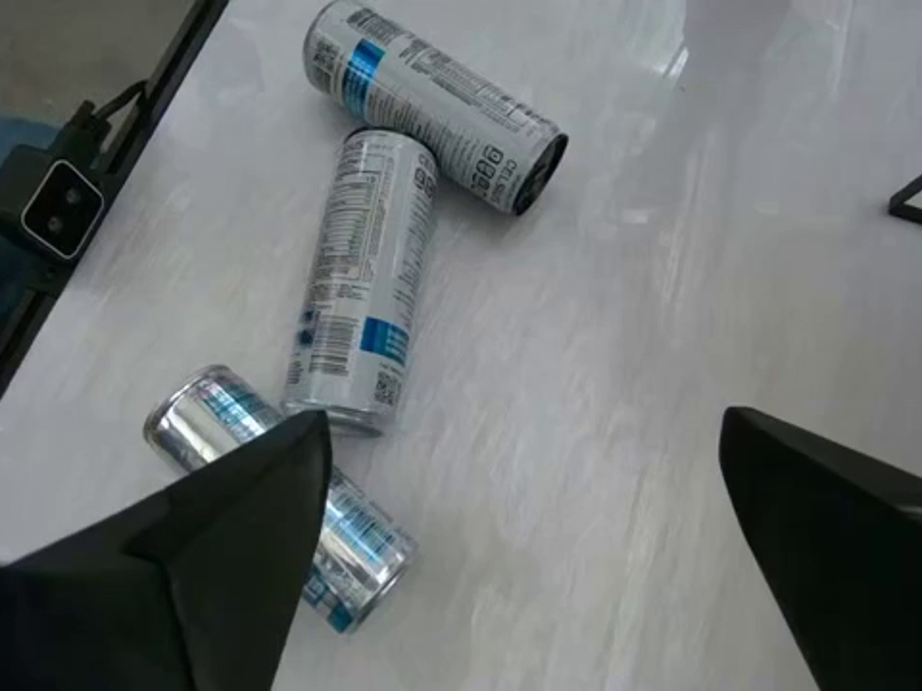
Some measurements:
After a 410 mm push forward along its pointing axis, is the end effector still shy of the blue-labelled can at <358, 279>? (yes/no)
Answer:
No
Does reaching the blue-labelled can at <358, 279> mean moving the hand left or right?
Answer:
Left, that's it.
